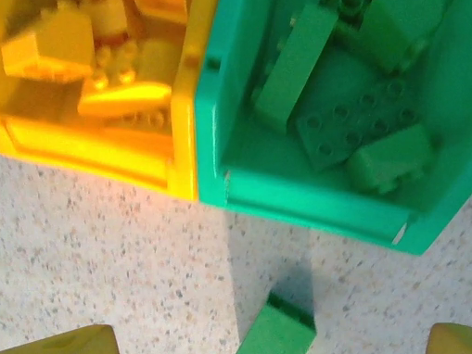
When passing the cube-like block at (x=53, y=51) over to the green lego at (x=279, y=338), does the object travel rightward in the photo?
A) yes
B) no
A
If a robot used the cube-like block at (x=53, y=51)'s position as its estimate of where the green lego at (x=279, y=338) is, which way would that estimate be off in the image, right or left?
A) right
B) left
B
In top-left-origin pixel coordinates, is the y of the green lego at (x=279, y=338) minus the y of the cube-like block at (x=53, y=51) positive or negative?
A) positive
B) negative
A
